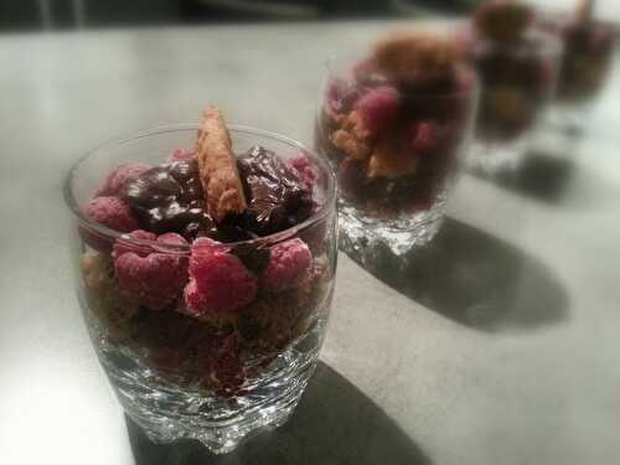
### Edge to edge, how wide is the red raspberry at <150, 270>? Give it in cm.
Approximately 2.2 cm.

### The clear drinking glass at <194, 349> — how wide is it in reality? Give it in cm.
Approximately 7.5 cm.

### Tell me how long the glass base at <201, 404> is, end to end. Give it in cm.
Approximately 5.7 cm.

### teleop here, will the dessert in glass at <205, 275> fit between the pads at 10 cm open?
Yes.

### how long the glass rim at <182, 249> in real life
Give it in cm.
Approximately 8.0 cm.

